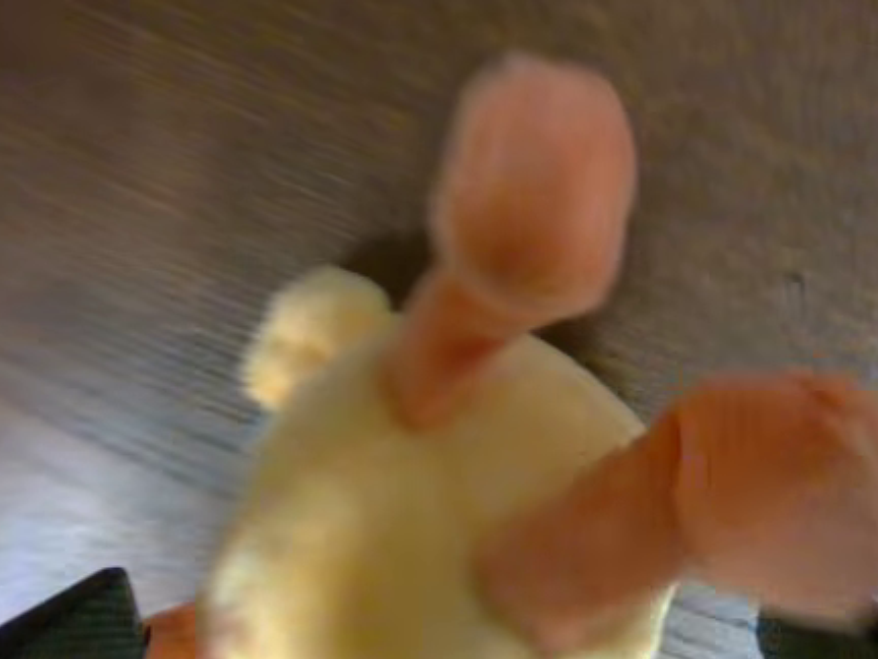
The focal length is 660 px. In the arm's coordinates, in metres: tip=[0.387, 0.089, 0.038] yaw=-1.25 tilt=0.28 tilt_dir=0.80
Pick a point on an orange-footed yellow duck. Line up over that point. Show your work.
Orange-footed yellow duck: at (395, 550)
Spot straight below the gripper: (451, 601)
Offset right in the picture ≈ -0.007 m
Offset up in the picture ≈ 0.011 m
Picture right, in the arm's axes = (cos(yaw), sin(yaw)) = (cos(-1.25), sin(-1.25)) = (0.315, -0.949)
Picture up, in the arm's axes = (-sin(yaw), cos(yaw)) = (0.949, 0.315)
Move = offset right × picture right + offset up × picture up = -0.007 × (0.315, -0.949) + 0.011 × (0.949, 0.315) = (0.008, 0.010) m
New position = tip + move = (0.387, 0.089) + (0.008, 0.010) = (0.395, 0.099) m
Length of the move = √(0.008² + 0.010²) = 0.013 m
Lined up before the move (within 0.02 m)? 0.013 < 0.02, so yes
